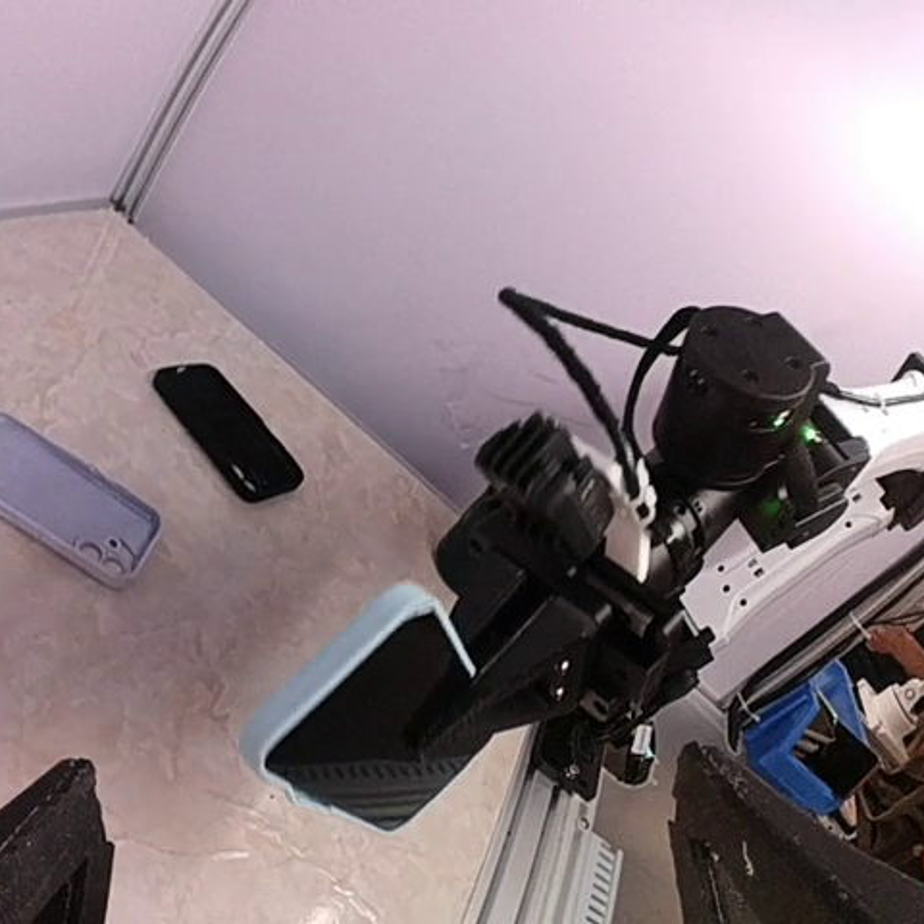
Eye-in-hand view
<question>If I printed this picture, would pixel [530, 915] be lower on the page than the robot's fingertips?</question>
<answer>yes</answer>
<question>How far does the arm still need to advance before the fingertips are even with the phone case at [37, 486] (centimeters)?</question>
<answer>approx. 30.6 cm</answer>
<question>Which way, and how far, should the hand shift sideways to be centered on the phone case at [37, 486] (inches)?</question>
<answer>left by 9.0 in</answer>
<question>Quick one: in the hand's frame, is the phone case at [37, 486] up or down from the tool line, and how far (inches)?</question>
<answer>down by 4.3 in</answer>
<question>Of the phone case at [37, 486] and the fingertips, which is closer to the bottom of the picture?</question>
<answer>the fingertips</answer>
